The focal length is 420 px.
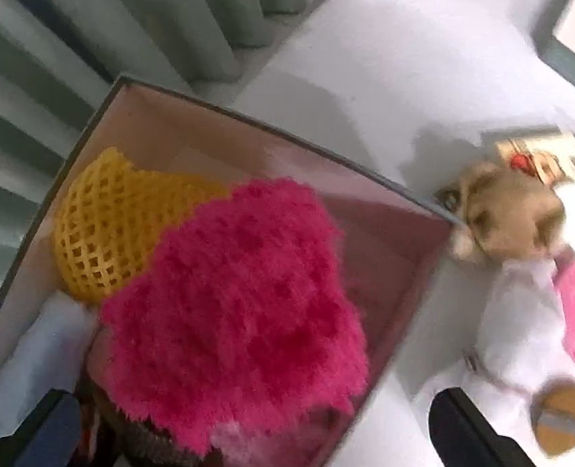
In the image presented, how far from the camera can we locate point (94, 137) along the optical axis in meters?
0.208

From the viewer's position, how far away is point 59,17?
0.517 meters

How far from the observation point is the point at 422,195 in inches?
11.04

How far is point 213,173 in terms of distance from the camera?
0.272m

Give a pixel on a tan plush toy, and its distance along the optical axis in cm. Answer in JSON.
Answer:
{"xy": [502, 212], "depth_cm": 22.7}

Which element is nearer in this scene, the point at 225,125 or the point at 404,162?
the point at 225,125

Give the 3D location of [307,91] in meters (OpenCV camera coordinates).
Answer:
(0.016, -0.110, 0.311)

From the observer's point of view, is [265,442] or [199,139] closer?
[265,442]

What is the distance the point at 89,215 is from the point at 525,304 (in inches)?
9.67

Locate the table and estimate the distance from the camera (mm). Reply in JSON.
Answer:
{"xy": [400, 36], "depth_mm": 314}

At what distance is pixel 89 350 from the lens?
9.08 inches

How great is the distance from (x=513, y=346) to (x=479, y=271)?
7.3 cm

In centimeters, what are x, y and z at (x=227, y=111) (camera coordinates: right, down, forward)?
(-2.9, -6.2, 20.6)

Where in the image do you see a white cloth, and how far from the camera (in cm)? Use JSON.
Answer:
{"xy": [522, 334], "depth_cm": 19.9}

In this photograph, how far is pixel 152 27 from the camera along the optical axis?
2.323ft

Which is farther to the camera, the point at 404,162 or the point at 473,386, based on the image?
the point at 404,162

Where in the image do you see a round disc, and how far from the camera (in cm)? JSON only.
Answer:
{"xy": [563, 415], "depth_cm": 22.3}

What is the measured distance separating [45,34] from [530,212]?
2.013ft

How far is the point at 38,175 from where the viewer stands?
0.675 m

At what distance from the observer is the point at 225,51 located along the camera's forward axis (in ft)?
2.788

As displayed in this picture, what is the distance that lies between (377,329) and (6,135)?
65.6 centimetres
